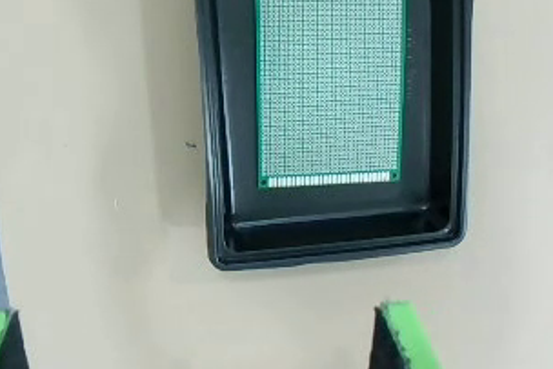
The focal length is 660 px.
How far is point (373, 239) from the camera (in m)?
0.34
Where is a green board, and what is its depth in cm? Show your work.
Pixel: (330, 19)
Edge pixels: (256, 76), (402, 74)
Span in the image = √((402 − 256)² + (76 − 74)²) = 146 px
Actual span ≈ 7.9 cm
Depth = focal length × actual span / span in the image = 660 × 7.9 / 146 = 35.7 cm
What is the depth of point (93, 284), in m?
0.37
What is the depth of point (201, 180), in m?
0.35
